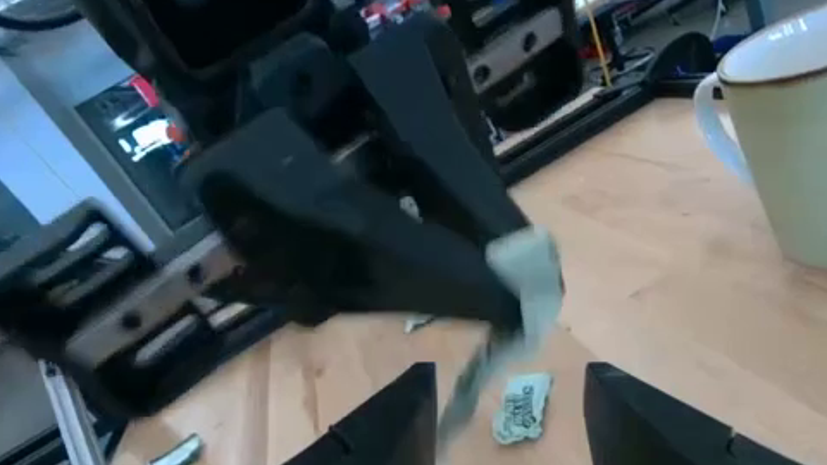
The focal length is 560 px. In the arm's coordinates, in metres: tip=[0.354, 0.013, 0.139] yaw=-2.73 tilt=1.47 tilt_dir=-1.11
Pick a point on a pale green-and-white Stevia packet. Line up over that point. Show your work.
Pale green-and-white Stevia packet: pixel (524, 276)
Where the gripper would land: (506, 383)
Error right in the picture ≈ 0.013 m
Error up in the picture ≈ 0.002 m
Picture right, in the arm's axes = (cos(yaw), sin(yaw)) = (cos(-2.73), sin(-2.73)) = (-0.916, -0.400)
Picture up, in the arm's axes = (-sin(yaw), cos(yaw)) = (0.400, -0.916)
Move = error right × picture right + error up × picture up = 0.013 × (-0.916, -0.400) + 0.002 × (0.400, -0.916) = (-0.011, -0.007) m
Target = tip + move = (0.354, 0.013) + (-0.011, -0.007) = (0.343, 0.006) m
Distance to move = √((-0.011)² + (-0.007)²) = 0.013 m
Lined up before the move (within 0.02 m)? 0.013 < 0.02, so yes
